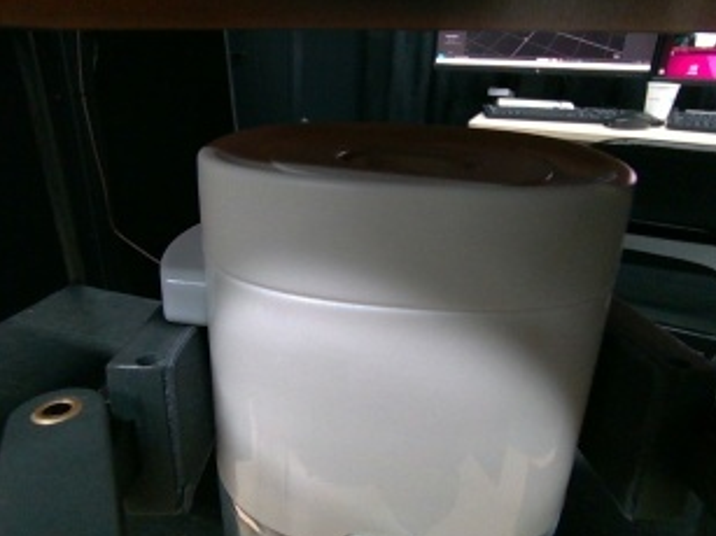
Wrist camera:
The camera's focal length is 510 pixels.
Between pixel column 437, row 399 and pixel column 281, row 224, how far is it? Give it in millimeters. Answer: Approx. 29 mm.
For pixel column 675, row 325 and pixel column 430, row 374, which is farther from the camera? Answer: Pixel column 675, row 325.
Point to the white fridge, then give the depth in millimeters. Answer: Not in frame.
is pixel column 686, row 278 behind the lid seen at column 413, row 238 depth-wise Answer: Yes.
